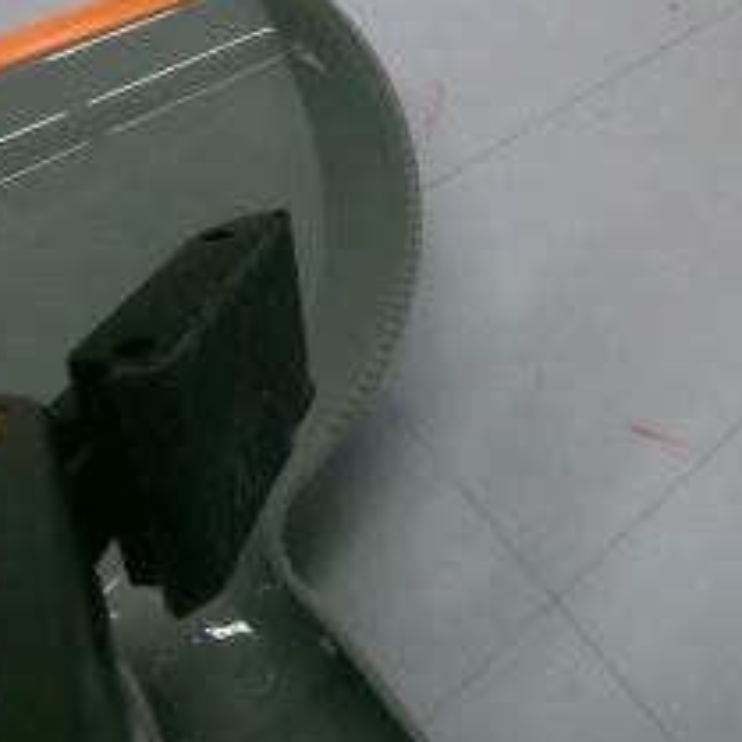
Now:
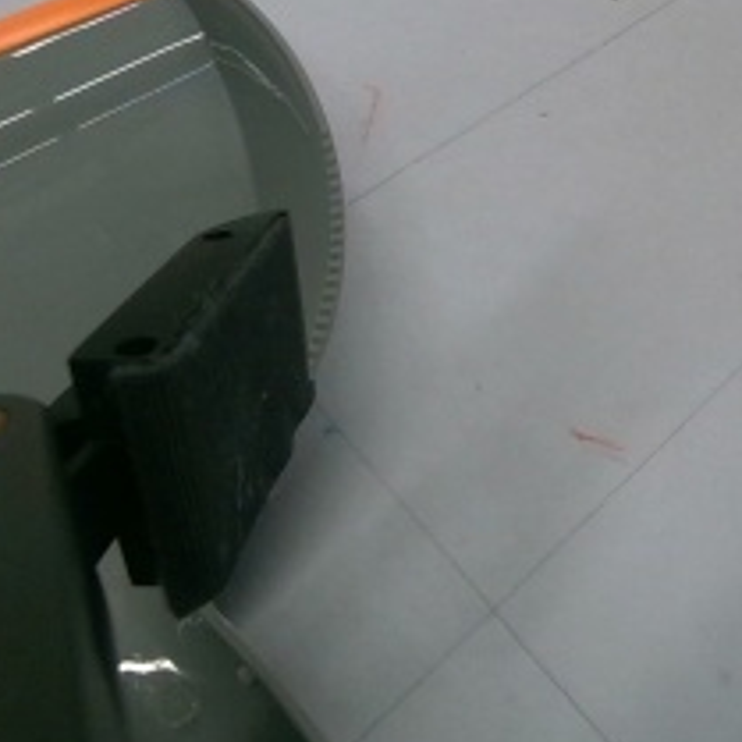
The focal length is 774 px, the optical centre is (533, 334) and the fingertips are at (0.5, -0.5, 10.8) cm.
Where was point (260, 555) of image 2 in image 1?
[326, 537]
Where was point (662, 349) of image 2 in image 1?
[720, 348]
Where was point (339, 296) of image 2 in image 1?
[416, 281]
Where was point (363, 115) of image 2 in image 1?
[427, 111]
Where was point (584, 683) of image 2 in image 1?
[644, 676]
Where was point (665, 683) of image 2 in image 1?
[723, 680]
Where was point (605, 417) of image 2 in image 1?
[664, 413]
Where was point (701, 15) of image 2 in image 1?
out of view
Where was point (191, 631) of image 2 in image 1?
[269, 600]
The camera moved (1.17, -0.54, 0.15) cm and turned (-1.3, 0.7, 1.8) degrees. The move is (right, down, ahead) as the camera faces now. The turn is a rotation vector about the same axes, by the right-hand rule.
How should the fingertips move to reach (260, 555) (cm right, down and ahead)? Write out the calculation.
Same point in image 1: (326, 537)
Lens distortion: small
Corrected for the turn = (326, 537) rotated by (1.3, -0.7, -1.8) degrees = (323, 525)
Parallax in x = 323 - 260 = 63 px
Pixels from centre = 323 - 533 = -210 px
Depth = (focal length * move right - pixels from centre * move ahead) / parallax = (774 * 1.17 - (-210) * 0.15) / 63 = (905.58 - (-31.5)) / 63 = 937.08 / 63 = 14.9 cm
Right of the camera = (x - centre x) * depth / focal length = (260 - 533) * 14.9 / 774 = -5.3 cm
Down from the camera = (y - centre y) * depth / focal length = (555 - 334) * 14.9 / 774 = 4.3 cm
Offset = (right, down, depth) - fingertips = (-5.3, 4.3, 14.9) - (0.5, -0.5, 10.8) = (-5.8, 4.8, 4.1) cm
Would closing now pinch that exact spot? no
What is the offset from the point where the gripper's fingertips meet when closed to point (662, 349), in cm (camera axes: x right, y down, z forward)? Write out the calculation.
Same point in image 1: (720, 348)
Lens distortion: small
Corrected for the turn = (720, 348) rotated by (1.3, -0.7, -1.8) degrees = (710, 325)
Parallax in x = 710 - 662 = 48 px
Pixels from centre = 710 - 533 = 177 px
Depth = (focal length * move right - pixels from centre * move ahead) / parallax = (774 * 1.17 - 177 * 0.15) / 48 = (905.58 - 26.55) / 48 = 879.03 / 48 = 18.3 cm
Right of the camera = (x - centre x) * depth / focal length = (662 - 533) * 18.3 / 774 = 3.1 cm
Down from the camera = (y - centre y) * depth / focal length = (349 - 334) * 18.3 / 774 = 0.4 cm
Offset = (right, down, depth) - fingertips = (3.1, 0.4, 18.3) - (0.5, -0.5, 10.8) = (2.6, 0.9, 7.5) cm
Would closing now pinch that exact spot? no
